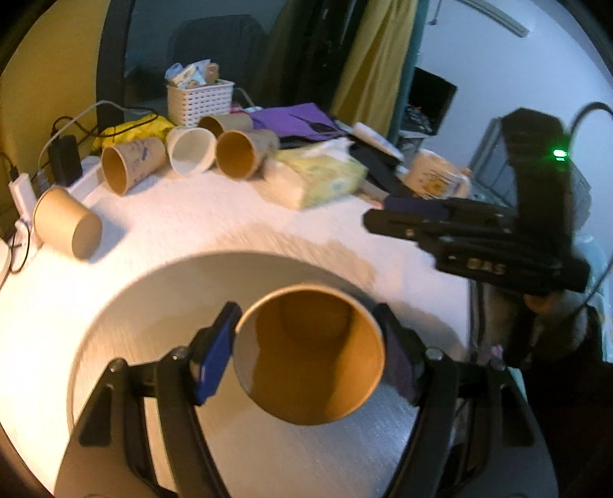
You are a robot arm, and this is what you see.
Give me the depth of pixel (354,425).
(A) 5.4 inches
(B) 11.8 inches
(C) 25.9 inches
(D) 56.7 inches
A
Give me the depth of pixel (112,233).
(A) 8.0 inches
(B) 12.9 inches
A
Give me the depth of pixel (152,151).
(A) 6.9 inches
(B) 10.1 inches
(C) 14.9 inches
B
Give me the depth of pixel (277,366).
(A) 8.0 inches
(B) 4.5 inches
B
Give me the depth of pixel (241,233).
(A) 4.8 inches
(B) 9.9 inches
B
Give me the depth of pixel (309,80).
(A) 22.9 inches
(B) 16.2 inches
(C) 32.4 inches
C
